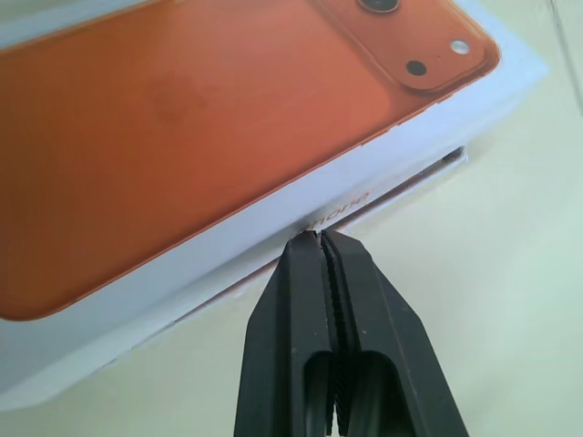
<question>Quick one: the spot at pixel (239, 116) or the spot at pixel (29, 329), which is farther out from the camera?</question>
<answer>The spot at pixel (239, 116) is deeper.</answer>
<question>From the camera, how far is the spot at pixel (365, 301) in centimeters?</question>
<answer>It's 6.5 cm away.</answer>
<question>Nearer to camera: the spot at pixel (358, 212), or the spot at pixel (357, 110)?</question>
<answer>the spot at pixel (357, 110)</answer>
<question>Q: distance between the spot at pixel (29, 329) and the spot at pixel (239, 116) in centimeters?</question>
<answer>About 6.8 cm apart.</answer>
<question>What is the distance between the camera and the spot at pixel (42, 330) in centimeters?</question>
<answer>Close to 7.4 cm.</answer>
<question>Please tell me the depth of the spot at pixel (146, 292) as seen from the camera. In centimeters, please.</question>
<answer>Somewhere near 7.9 cm.</answer>
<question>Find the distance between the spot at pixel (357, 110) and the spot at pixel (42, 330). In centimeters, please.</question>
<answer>Somewhere around 9.0 cm.</answer>
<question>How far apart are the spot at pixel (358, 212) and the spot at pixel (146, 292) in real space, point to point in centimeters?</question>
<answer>Just about 7.5 cm.</answer>
